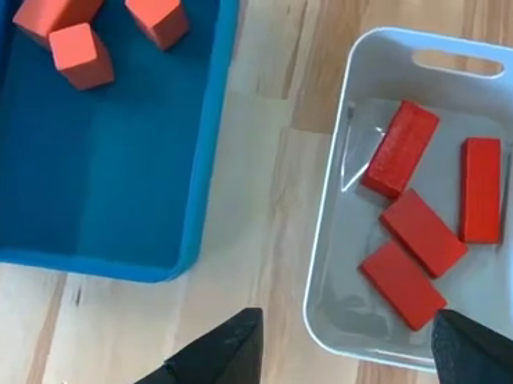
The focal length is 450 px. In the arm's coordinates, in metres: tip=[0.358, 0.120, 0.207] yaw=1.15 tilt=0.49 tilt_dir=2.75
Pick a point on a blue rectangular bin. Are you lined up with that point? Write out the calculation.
Blue rectangular bin: at (49, 178)
Spot straight below the gripper: (335, 322)
Gap right in the image ~ -0.213 m
Gap up in the image ~ 0.109 m
Image right, in the arm's axes = (cos(yaw), sin(yaw)) = (cos(1.15), sin(1.15)) = (0.408, 0.913)
Image up, in the arm's axes = (-sin(yaw), cos(yaw)) = (-0.913, 0.408)
Move = gap right * image right + gap up * image up = -0.213 * (0.408, 0.913) + 0.109 * (-0.913, 0.408) = (-0.186, -0.150) m
Goal = tip + move = (0.358, 0.120) + (-0.186, -0.150) = (0.172, -0.030) m
Distance to move = sqrt((-0.186)**2 + (-0.150)**2) = 0.239 m
Lined up (within 0.02 m)? 0.239 >= 0.02, so no
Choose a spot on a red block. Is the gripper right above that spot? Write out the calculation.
Red block: at (415, 223)
Spot straight below the gripper: (335, 322)
Gap right in the image ~ 0.056 m
Gap up in the image ~ 0.068 m
Image right, in the arm's axes = (cos(yaw), sin(yaw)) = (cos(1.15), sin(1.15)) = (0.408, 0.913)
Image up, in the arm's axes = (-sin(yaw), cos(yaw)) = (-0.913, 0.408)
Move = gap right * image right + gap up * image up = 0.056 * (0.408, 0.913) + 0.068 * (-0.913, 0.408) = (-0.039, 0.079) m
Goal = tip + move = (0.358, 0.120) + (-0.039, 0.079) = (0.319, 0.199) m
Distance to move = sqrt((-0.039)**2 + 0.079**2) = 0.088 m
Lined up (within 0.02 m)? 0.088 >= 0.02, so no
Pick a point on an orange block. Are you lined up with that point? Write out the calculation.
Orange block: at (82, 60)
Spot straight below the gripper: (335, 322)
Gap right in the image ~ -0.175 m
Gap up in the image ~ 0.183 m
Image right, in the arm's axes = (cos(yaw), sin(yaw)) = (cos(1.15), sin(1.15)) = (0.408, 0.913)
Image up, in the arm's axes = (-sin(yaw), cos(yaw)) = (-0.913, 0.408)
Move = gap right * image right + gap up * image up = -0.175 * (0.408, 0.913) + 0.183 * (-0.913, 0.408) = (-0.238, -0.085) m
Goal = tip + move = (0.358, 0.120) + (-0.238, -0.085) = (0.120, 0.035) m
Distance to move = sqrt((-0.238)**2 + (-0.085)**2) = 0.253 m
Lined up (within 0.02 m)? 0.253 >= 0.02, so no
